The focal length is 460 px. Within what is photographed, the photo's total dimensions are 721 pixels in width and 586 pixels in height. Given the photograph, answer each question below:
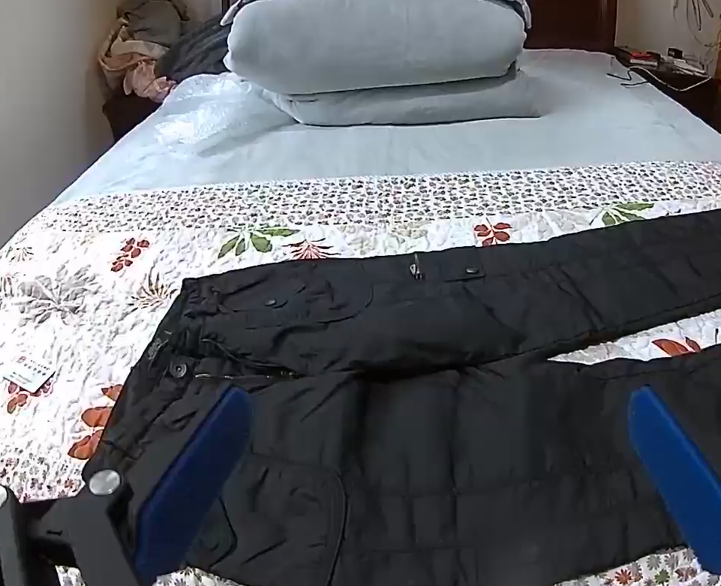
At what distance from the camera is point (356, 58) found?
100.2 centimetres

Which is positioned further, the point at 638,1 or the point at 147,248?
the point at 638,1

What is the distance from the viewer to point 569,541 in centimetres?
31.4

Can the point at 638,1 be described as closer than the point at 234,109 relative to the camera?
No

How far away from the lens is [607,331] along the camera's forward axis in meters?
0.474

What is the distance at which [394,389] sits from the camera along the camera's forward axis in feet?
1.518

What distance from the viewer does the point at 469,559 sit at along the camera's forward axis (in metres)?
0.323

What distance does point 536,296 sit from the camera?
21.30 inches

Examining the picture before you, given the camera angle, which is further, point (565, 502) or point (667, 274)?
point (667, 274)

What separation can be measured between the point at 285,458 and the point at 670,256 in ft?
1.866

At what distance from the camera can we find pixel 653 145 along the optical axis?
0.850 meters

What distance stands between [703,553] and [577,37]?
2.273 metres

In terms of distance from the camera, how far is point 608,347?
466mm

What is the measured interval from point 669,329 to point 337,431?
1.299 feet

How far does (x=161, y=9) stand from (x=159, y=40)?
0.738 feet

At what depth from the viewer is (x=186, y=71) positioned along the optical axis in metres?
1.784

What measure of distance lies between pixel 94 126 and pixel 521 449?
245.3 centimetres

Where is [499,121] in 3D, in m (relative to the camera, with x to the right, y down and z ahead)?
(0.330, -0.417, 1.031)

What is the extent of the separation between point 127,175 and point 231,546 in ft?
3.342

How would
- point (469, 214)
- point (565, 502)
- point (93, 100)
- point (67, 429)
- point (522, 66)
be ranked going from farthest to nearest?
point (93, 100) → point (522, 66) → point (469, 214) → point (67, 429) → point (565, 502)

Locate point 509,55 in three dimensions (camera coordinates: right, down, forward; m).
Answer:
(0.345, -0.580, 0.972)

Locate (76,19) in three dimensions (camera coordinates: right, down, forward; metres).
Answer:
(-1.476, -1.273, 1.661)

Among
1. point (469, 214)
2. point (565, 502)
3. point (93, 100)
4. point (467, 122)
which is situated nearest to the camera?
point (565, 502)
